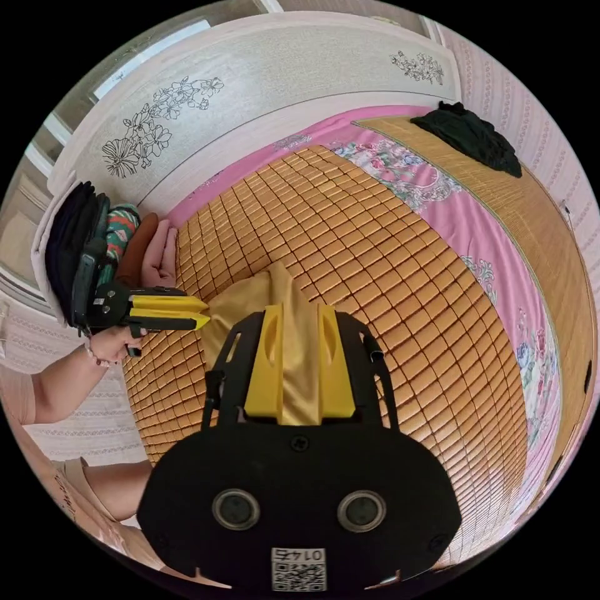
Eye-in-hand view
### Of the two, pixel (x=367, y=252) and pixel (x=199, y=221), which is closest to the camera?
Pixel (x=367, y=252) is nearer the lens.

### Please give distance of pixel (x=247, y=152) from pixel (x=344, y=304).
It's about 55.8 centimeters.

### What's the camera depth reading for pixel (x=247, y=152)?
The depth is 40.8 centimeters.

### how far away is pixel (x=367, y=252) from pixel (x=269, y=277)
It comes to 15.8 centimeters.

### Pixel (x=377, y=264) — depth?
Roughly 24.2 centimeters.

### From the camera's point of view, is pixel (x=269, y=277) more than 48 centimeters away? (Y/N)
N

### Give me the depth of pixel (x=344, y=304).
Pixel (x=344, y=304) sits about 23.8 centimeters away.

